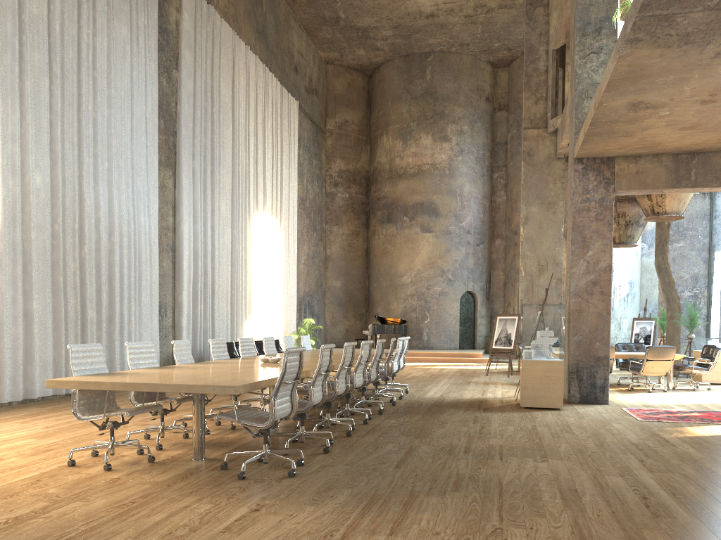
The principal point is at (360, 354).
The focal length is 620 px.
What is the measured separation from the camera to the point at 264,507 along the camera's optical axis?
4059mm

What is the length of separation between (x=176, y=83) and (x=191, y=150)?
139 cm

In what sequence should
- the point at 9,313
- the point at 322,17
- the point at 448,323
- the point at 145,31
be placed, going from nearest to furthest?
the point at 9,313
the point at 145,31
the point at 322,17
the point at 448,323

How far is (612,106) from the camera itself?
7.39 m

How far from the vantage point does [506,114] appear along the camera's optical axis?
80.8 ft

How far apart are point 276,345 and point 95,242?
6917 mm

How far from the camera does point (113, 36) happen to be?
35.7 feet

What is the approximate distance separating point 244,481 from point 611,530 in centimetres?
261

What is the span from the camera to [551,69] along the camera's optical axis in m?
16.1

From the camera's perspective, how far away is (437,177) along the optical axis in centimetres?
2345

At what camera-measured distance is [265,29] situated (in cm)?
1816

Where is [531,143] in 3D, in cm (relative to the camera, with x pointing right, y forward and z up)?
(454, 1644, 560)

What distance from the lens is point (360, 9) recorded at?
20.2 metres

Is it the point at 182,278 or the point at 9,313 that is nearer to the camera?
the point at 9,313

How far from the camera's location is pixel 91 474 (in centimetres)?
490

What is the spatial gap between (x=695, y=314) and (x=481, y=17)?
41.3ft

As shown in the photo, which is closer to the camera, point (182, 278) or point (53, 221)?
point (53, 221)

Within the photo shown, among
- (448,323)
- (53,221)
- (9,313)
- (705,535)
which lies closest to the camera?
(705,535)

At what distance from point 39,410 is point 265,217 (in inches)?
420

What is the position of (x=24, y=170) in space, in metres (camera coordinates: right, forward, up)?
(-4.86, 8.97, 2.66)

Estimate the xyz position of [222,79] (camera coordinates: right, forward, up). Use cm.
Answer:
(-338, 1513, 670)

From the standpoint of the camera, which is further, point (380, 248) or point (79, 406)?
point (380, 248)

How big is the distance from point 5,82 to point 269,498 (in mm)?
7736
